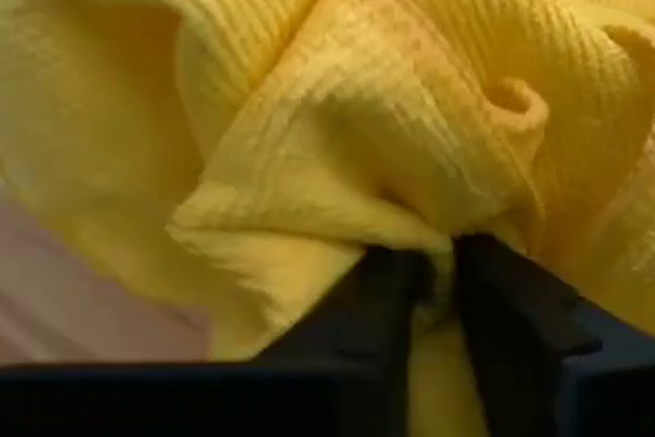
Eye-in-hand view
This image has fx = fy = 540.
Q: Is the yellow cloth located at (290, 60) on the left or right of the gripper as seen in the photo?
A: left
Q: Looking at this wrist-camera photo, should the end effector go up or down to be pointed right at the yellow cloth located at (290, 60)?
A: That's a move up.
